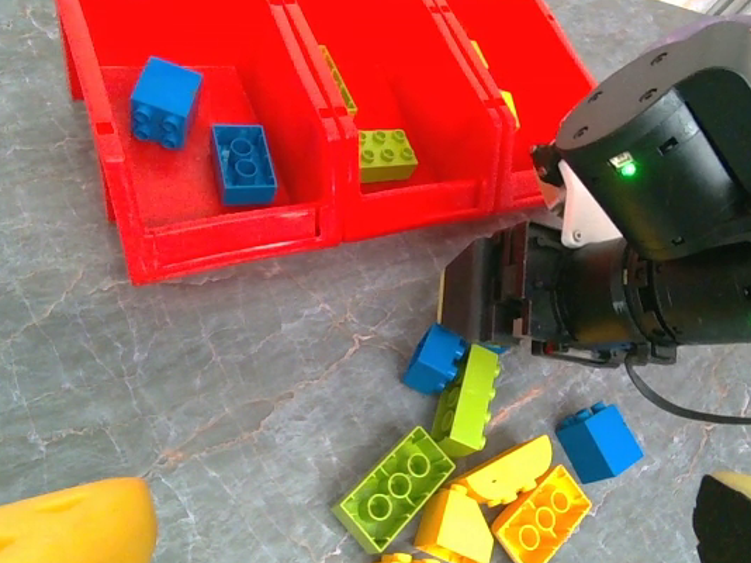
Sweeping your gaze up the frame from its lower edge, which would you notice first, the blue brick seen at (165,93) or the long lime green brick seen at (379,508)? the long lime green brick
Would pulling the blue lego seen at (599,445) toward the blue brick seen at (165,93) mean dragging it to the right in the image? no
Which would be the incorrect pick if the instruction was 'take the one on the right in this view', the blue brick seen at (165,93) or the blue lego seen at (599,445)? the blue brick
